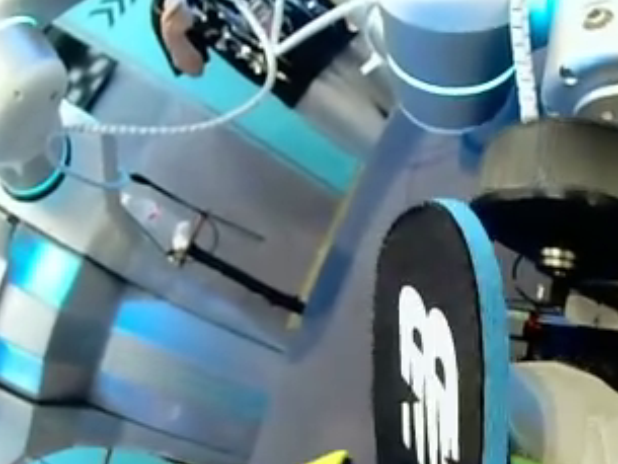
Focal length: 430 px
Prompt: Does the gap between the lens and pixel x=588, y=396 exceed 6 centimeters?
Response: yes

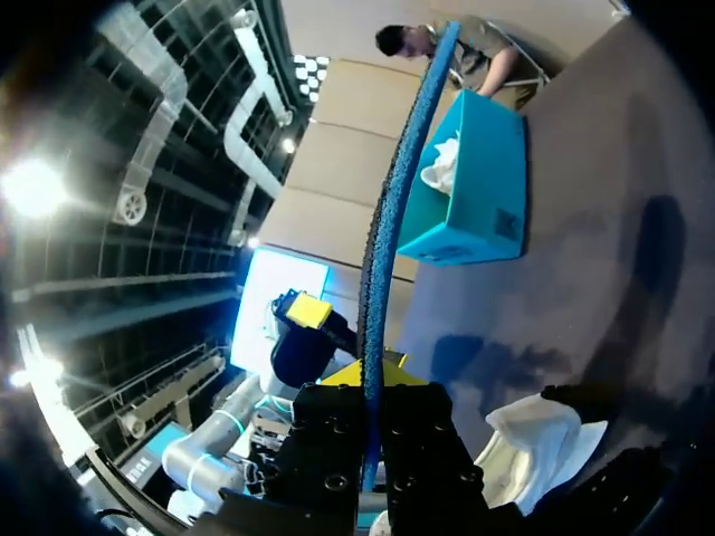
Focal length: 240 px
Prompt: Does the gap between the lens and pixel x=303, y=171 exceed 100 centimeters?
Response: yes

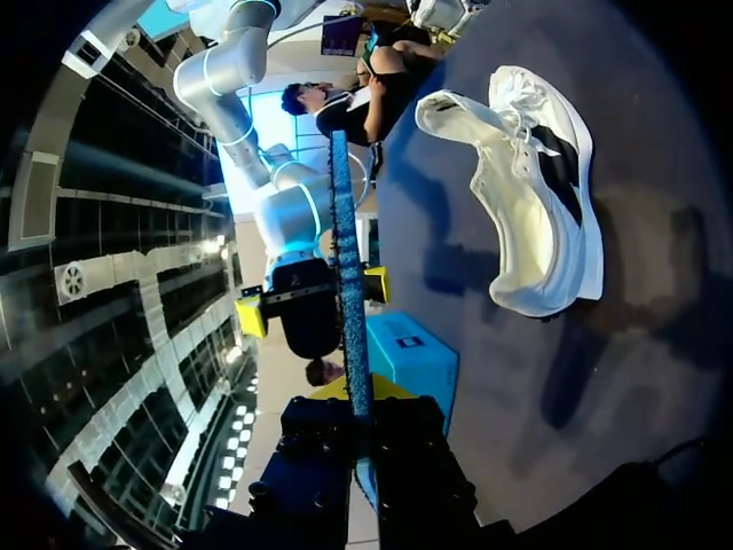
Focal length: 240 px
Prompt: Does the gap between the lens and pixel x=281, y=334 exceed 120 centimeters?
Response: yes

